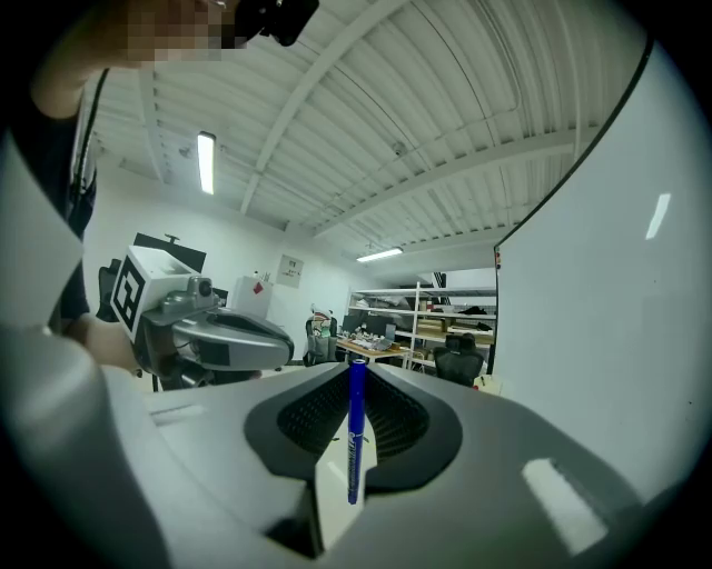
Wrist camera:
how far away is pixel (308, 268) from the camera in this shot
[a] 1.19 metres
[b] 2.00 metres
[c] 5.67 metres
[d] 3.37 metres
d
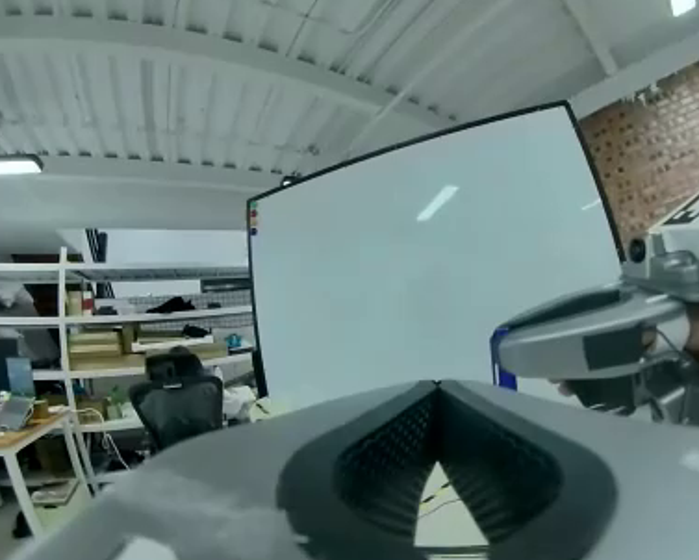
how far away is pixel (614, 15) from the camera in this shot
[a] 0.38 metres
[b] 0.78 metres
b
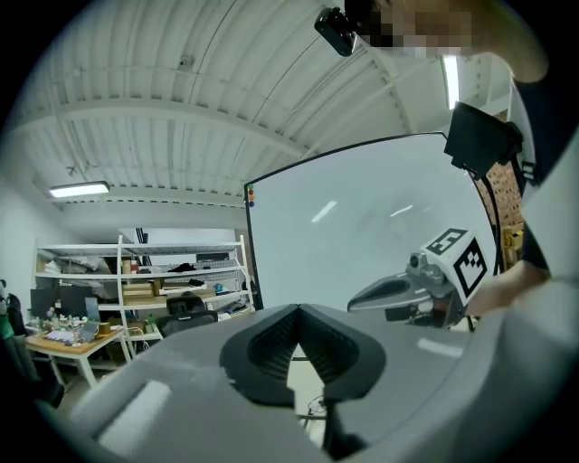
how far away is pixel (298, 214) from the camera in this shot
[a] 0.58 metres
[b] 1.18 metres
a
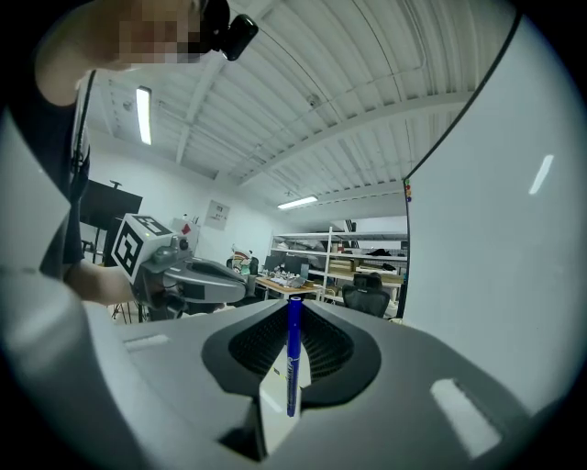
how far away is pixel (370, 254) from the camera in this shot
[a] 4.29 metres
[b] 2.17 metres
b
